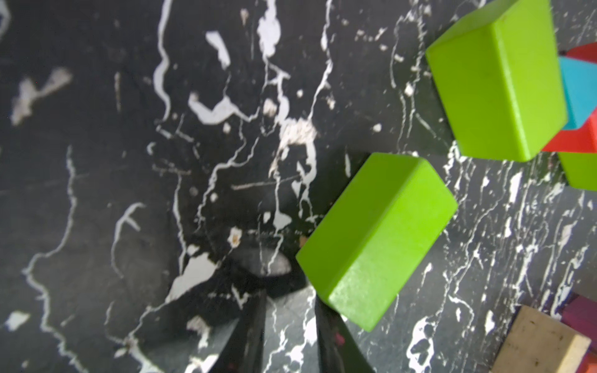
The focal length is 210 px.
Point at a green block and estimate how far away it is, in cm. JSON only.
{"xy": [343, 266], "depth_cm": 7.3}
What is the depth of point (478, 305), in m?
0.150
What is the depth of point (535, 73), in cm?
8.2
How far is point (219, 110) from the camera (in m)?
0.078
